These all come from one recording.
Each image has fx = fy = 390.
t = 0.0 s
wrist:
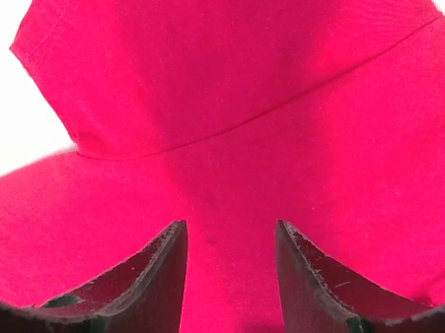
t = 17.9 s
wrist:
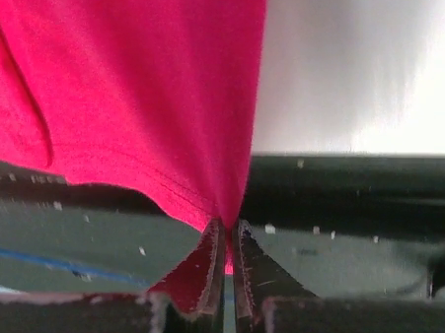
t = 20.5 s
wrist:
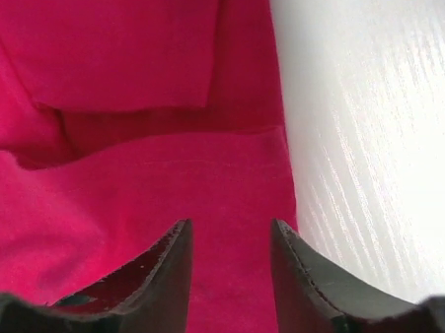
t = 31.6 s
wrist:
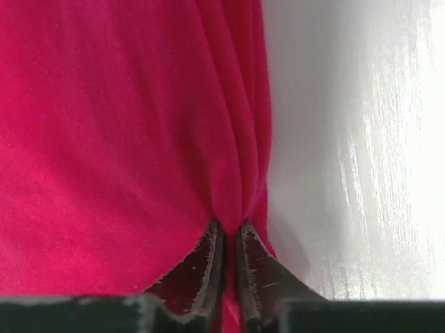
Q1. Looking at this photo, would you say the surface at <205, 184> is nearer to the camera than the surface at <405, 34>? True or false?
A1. False

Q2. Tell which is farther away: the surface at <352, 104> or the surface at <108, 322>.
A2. The surface at <352, 104>

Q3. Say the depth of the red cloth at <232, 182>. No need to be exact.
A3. Around 14 centimeters

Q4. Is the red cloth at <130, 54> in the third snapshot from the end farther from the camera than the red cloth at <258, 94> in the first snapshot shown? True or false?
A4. False

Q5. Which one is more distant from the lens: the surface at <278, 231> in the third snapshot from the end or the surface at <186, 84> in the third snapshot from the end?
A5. The surface at <278, 231> in the third snapshot from the end

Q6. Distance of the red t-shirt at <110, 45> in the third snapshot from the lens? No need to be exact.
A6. Around 19 centimeters

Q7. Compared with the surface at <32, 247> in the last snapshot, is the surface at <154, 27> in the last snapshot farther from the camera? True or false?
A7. False

